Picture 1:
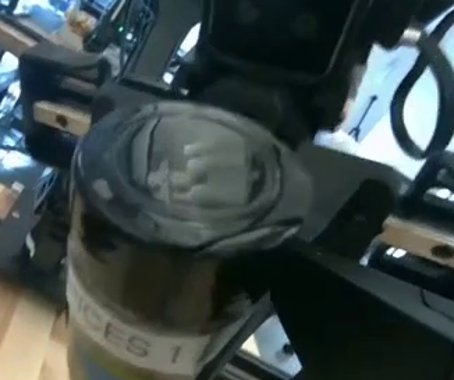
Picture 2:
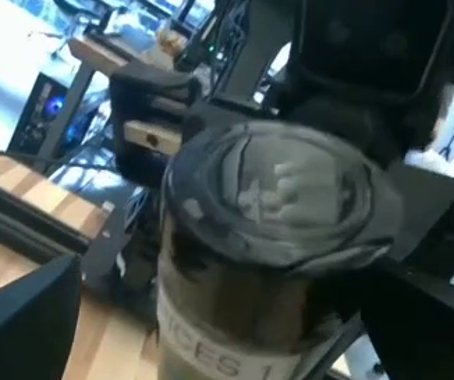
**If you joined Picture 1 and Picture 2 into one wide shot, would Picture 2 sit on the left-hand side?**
Yes.

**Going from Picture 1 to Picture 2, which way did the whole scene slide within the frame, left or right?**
Right.

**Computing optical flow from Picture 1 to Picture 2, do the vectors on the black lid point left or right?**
Right.

